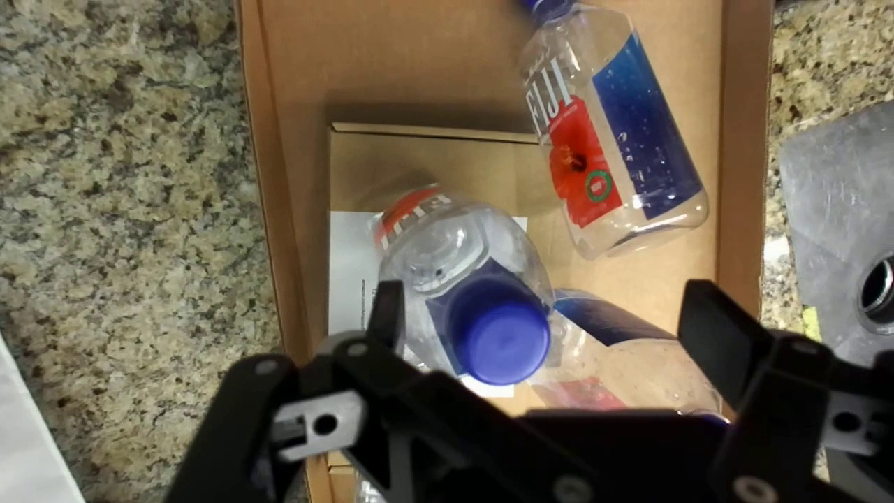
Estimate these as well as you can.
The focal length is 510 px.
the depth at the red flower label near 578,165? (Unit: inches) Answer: 10.6 in.
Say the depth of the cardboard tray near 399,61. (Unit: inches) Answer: 12.9 in.
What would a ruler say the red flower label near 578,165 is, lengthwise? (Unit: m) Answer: 0.062 m.
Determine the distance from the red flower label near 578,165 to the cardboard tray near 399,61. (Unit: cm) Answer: 13.9 cm.
